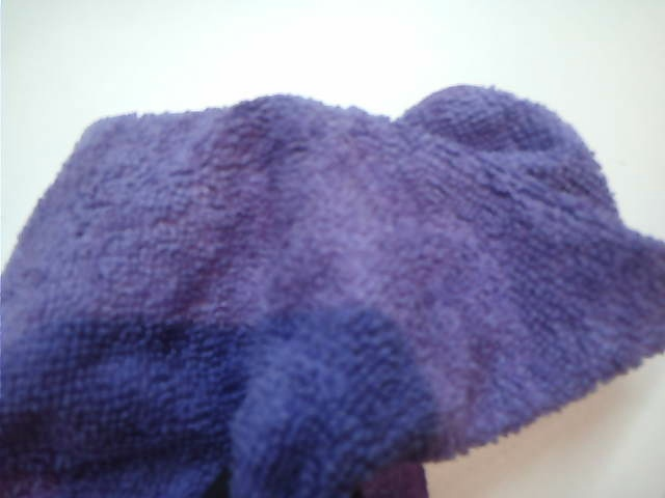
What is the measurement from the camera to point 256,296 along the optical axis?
91 millimetres

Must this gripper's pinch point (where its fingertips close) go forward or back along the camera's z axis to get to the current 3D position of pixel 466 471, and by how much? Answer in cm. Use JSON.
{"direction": "forward", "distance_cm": 2.1}

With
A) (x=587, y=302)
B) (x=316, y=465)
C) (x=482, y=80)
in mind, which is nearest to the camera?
(x=316, y=465)

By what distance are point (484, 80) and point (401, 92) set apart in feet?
0.086

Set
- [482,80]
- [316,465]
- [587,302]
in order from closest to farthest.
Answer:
[316,465]
[587,302]
[482,80]

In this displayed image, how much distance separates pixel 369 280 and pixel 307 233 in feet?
0.051

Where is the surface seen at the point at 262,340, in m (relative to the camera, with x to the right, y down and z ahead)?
(-0.015, 0.017, 0.089)

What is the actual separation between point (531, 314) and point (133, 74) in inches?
5.21

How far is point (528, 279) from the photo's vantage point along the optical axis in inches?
3.94

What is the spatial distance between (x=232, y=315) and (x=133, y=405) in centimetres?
2.3

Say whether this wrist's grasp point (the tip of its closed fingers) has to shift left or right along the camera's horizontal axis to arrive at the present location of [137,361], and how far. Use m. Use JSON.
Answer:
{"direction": "left", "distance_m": 0.028}

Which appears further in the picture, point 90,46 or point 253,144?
point 90,46

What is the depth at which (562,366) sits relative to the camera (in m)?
0.097

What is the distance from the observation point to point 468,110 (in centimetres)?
11.4

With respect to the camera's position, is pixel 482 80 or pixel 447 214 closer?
pixel 447 214

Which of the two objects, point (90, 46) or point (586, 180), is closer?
point (586, 180)

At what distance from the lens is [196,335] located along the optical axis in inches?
3.52

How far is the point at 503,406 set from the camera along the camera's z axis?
0.094 metres

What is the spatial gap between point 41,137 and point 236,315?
0.313ft

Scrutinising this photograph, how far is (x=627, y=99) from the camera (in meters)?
0.145

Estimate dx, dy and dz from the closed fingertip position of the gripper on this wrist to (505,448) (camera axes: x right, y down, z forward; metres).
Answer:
(0.050, 0.011, 0.022)

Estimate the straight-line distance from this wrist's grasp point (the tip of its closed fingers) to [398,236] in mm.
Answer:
46

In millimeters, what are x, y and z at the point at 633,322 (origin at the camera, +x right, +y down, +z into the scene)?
(62, 15, 100)

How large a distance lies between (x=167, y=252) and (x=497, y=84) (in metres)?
0.111

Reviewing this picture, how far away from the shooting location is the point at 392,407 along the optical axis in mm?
83

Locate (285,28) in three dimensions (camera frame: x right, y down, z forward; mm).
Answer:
(-18, -71, 151)

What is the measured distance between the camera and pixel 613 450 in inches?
4.61
